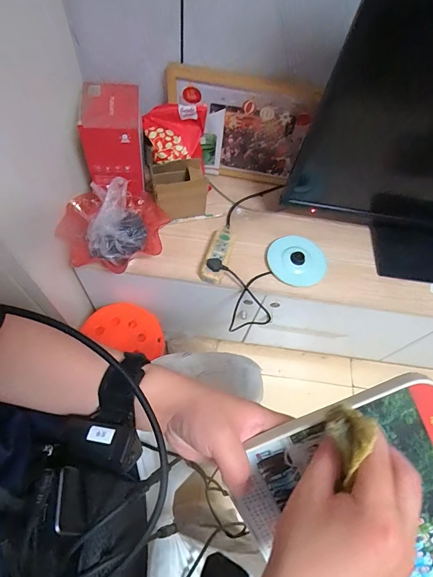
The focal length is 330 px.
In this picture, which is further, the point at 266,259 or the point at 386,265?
the point at 386,265

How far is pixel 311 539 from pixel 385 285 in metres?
0.762

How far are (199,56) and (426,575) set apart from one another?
38.78 inches

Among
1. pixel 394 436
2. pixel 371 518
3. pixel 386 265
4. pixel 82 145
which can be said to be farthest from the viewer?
pixel 386 265

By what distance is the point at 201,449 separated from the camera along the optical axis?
27.4 centimetres

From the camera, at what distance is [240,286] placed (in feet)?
2.698

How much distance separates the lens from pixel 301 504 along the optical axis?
8.80 inches

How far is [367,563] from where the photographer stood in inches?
7.48

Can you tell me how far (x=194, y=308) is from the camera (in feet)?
3.345

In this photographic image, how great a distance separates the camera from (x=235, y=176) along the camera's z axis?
0.985 m

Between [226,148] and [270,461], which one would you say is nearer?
[270,461]

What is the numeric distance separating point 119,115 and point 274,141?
1.287ft

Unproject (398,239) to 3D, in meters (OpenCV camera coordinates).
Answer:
(0.504, -0.135, 0.913)

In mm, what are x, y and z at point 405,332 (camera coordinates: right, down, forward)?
(562, 130, 981)

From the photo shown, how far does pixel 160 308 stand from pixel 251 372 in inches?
20.29

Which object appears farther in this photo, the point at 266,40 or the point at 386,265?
the point at 386,265

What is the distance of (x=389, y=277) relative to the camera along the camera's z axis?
885 mm

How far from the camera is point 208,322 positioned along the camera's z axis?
107.9 centimetres

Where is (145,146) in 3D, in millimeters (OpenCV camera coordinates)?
(-190, -378, 882)

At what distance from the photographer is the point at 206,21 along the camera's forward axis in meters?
0.733

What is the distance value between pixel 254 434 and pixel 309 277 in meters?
0.598

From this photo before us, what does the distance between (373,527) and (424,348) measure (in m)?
0.990

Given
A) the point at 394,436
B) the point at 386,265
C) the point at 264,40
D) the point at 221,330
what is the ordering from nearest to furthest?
the point at 394,436
the point at 264,40
the point at 386,265
the point at 221,330
